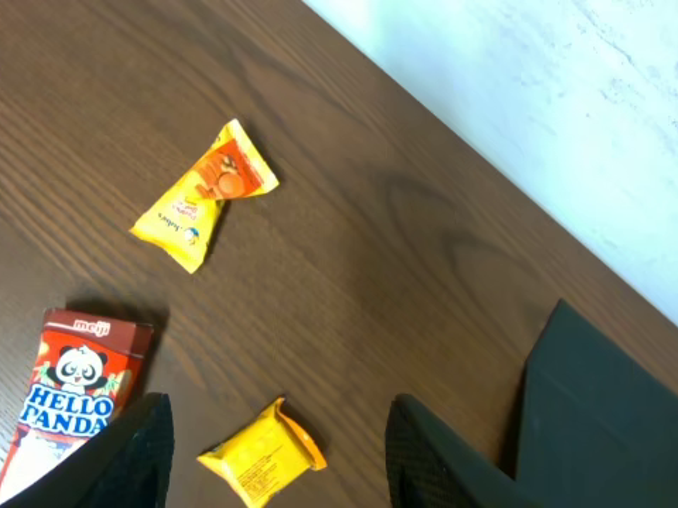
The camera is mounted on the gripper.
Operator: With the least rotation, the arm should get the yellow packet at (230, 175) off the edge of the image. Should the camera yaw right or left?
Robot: right
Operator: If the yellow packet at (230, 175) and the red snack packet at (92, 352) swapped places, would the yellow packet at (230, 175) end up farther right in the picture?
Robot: no
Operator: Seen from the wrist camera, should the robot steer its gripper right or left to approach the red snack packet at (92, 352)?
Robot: left
